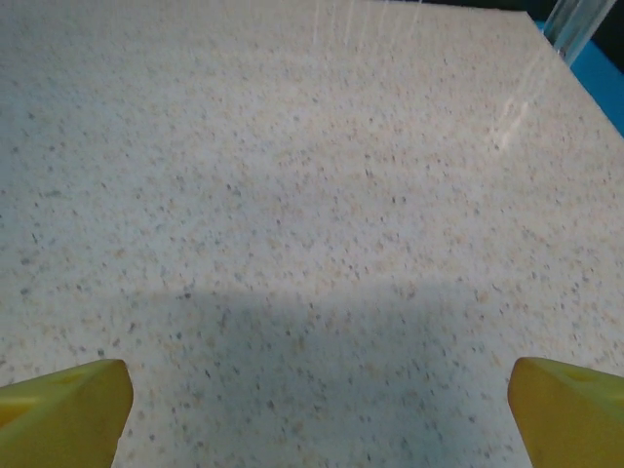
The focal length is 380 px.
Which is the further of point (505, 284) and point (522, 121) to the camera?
point (522, 121)

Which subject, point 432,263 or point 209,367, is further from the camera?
point 432,263

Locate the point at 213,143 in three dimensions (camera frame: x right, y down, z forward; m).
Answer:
(-0.065, -0.061, 0.247)

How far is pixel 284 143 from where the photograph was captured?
0.253 meters

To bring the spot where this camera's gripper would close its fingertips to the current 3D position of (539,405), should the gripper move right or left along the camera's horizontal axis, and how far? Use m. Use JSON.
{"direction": "right", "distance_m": 0.048}

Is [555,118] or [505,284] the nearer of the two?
[505,284]

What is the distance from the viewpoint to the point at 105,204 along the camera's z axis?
21.0 centimetres

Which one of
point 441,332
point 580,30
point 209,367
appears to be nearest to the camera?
point 209,367

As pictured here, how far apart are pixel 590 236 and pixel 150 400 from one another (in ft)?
0.846

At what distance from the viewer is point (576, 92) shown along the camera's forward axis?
0.328 metres

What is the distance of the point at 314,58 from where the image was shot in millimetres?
318

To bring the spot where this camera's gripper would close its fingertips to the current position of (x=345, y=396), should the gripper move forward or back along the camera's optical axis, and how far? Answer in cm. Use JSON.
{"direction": "forward", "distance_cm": 7.0}

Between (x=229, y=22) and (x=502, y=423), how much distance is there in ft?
1.180

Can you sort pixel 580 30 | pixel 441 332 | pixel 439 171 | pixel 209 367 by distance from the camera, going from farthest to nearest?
pixel 580 30 > pixel 439 171 > pixel 441 332 > pixel 209 367

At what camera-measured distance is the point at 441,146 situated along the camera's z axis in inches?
10.50

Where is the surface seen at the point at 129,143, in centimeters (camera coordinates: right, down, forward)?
(-11.6, -5.9, 23.9)

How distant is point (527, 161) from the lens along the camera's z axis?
0.878 feet

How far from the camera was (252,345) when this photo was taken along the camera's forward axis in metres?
0.172

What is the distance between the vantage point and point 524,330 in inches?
7.49

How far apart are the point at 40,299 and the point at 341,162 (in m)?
0.180

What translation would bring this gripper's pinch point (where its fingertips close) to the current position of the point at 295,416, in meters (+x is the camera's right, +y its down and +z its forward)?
(-0.009, 0.039, 0.063)

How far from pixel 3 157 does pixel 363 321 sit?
0.746 ft

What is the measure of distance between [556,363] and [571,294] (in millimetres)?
149

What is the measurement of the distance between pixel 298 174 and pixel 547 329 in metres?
0.161

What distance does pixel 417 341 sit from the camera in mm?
181

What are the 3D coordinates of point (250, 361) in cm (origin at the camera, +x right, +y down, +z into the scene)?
(-2.8, 5.4, 16.8)

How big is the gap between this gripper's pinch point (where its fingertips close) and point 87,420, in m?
0.050
